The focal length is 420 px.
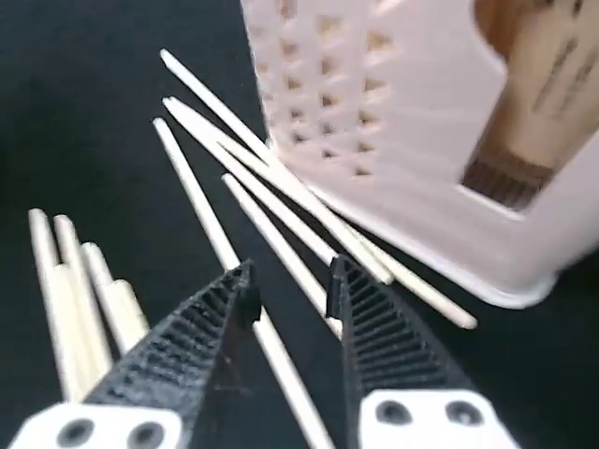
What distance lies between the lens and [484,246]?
0.515 feet

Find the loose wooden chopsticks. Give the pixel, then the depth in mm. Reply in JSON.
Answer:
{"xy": [211, 215], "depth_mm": 212}

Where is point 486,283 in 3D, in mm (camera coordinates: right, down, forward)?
(74, 25, 176)

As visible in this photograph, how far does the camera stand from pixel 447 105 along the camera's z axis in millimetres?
117

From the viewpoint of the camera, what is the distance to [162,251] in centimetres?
20.4

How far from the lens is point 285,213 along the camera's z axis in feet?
0.677

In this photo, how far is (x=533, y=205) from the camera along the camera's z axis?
0.127 metres

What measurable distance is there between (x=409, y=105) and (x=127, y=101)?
8.48 inches

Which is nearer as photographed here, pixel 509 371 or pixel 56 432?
pixel 56 432

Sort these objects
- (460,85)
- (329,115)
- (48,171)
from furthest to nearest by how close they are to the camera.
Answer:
1. (48,171)
2. (329,115)
3. (460,85)

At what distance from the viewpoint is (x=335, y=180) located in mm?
192

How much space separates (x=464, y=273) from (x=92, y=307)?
0.164 metres

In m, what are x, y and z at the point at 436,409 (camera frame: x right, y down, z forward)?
(0.023, 0.033, 0.076)

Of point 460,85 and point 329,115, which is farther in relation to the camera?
point 329,115

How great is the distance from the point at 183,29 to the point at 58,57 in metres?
0.093

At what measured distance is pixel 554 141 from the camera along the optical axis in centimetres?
11.4

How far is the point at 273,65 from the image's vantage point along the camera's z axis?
15.5 centimetres

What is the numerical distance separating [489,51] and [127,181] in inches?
7.82
